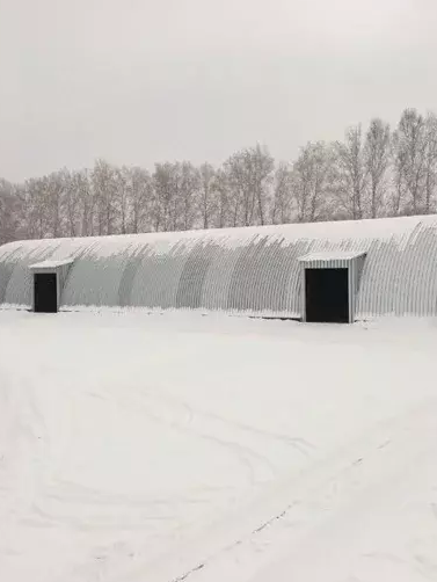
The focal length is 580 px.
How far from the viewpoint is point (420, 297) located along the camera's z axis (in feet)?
69.6

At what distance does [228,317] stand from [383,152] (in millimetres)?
34394

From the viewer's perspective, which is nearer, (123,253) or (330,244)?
(330,244)

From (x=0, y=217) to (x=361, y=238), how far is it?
2105 inches

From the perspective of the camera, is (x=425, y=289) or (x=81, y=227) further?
(x=81, y=227)

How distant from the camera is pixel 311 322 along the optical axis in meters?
23.5

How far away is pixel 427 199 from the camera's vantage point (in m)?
49.6

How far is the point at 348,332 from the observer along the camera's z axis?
20.4 metres

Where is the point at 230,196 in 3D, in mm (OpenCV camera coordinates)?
(1253, -9925, 60967)

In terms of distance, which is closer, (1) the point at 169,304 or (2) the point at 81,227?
(1) the point at 169,304

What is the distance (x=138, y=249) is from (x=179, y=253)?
9.04ft

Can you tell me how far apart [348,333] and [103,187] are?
165 ft

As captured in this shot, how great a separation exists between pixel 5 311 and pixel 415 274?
22.3 m

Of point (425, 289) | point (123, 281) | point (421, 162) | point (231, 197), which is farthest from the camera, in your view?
point (231, 197)

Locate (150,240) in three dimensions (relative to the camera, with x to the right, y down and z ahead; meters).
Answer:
(-3.65, -2.73, 31.64)

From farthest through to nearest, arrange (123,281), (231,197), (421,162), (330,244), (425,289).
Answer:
(231,197) > (421,162) > (123,281) > (330,244) > (425,289)

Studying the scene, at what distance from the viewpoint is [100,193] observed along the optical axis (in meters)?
65.3

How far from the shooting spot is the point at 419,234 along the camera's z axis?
23.4 meters

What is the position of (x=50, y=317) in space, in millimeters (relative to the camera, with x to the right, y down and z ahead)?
(-8121, 1255, 28913)

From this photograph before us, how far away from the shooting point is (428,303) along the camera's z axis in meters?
20.9

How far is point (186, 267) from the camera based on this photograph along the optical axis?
93.0ft

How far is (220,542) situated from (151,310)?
2247 centimetres

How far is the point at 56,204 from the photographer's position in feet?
219
